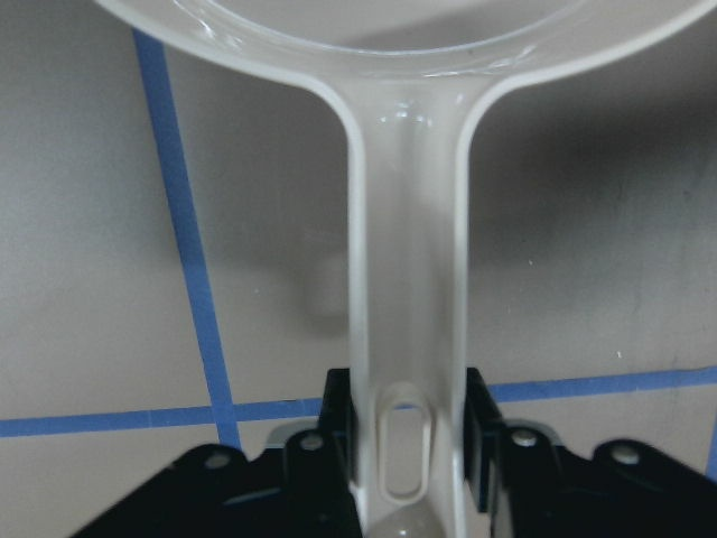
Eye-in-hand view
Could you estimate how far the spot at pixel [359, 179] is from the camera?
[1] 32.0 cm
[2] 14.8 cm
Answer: 2
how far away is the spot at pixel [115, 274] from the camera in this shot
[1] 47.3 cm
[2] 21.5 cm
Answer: 2
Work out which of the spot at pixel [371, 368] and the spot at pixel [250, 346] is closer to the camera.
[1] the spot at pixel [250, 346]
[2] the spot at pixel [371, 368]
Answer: 2
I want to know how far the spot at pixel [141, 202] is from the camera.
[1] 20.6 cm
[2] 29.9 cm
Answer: 1
